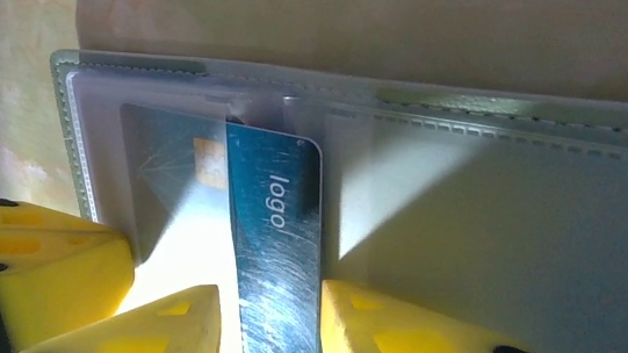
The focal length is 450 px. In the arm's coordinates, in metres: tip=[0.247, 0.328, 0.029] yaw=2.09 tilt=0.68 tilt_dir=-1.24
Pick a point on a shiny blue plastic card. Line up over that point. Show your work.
Shiny blue plastic card: pixel (278, 208)
Spot straight below the gripper: (285, 291)
Gap right in the picture ≈ -0.001 m
Gap up in the picture ≈ 0.019 m
Picture right, in the arm's axes = (cos(yaw), sin(yaw)) = (cos(2.09), sin(2.09)) = (-0.496, 0.868)
Picture up, in the arm's axes = (-sin(yaw), cos(yaw)) = (-0.868, -0.496)
Move = gap right × picture right + gap up × picture up = -0.001 × (-0.496, 0.868) + 0.019 × (-0.868, -0.496) = (-0.016, -0.010) m
Goal = tip + move = (0.247, 0.328) + (-0.016, -0.010) = (0.231, 0.318) m
Length of the move = √((-0.016)² + (-0.010)²) = 0.019 m
Lined up to begin with (within 0.02 m)? 0.019 < 0.02, so yes
